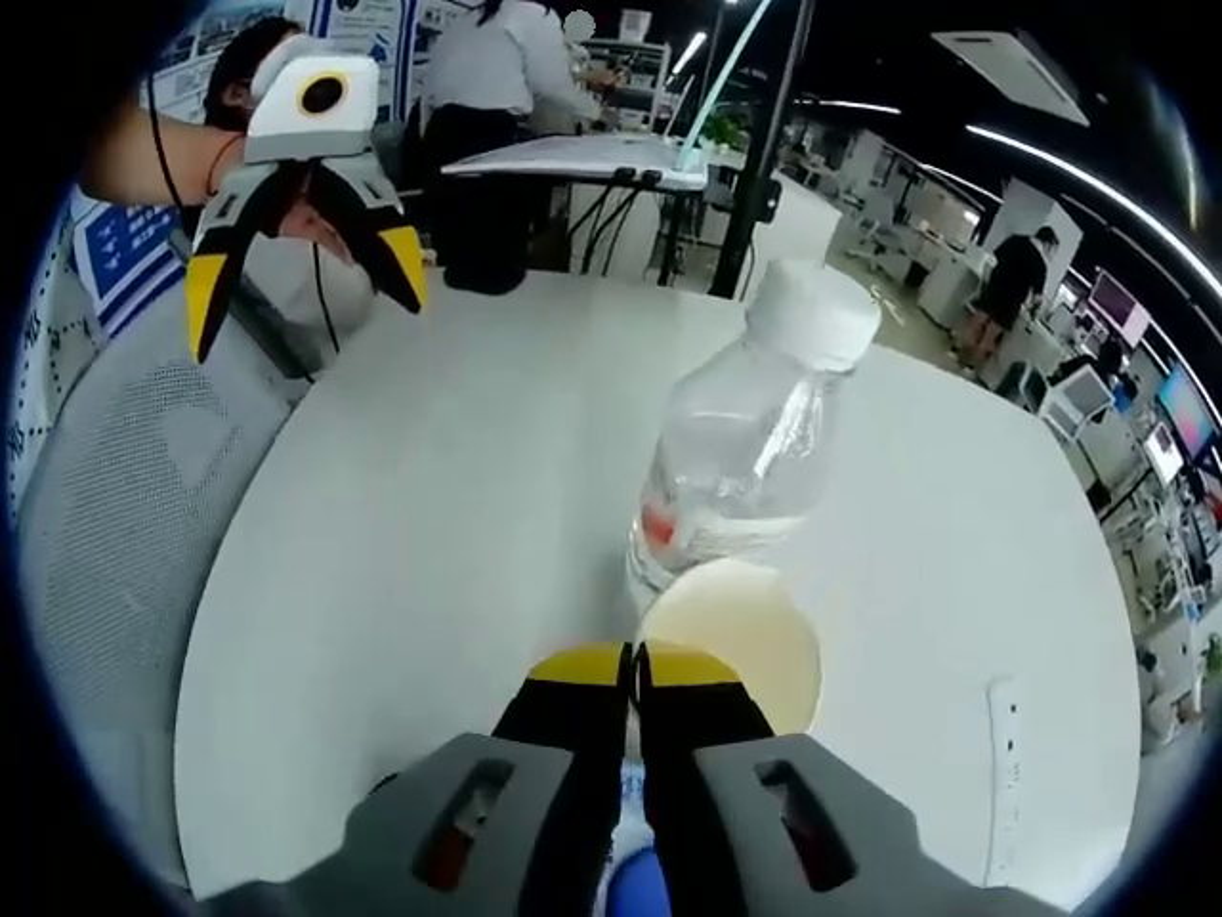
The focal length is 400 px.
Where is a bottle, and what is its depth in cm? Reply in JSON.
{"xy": [736, 482], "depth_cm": 11.1}
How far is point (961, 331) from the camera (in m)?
2.350
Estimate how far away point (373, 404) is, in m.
0.265
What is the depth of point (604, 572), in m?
0.217
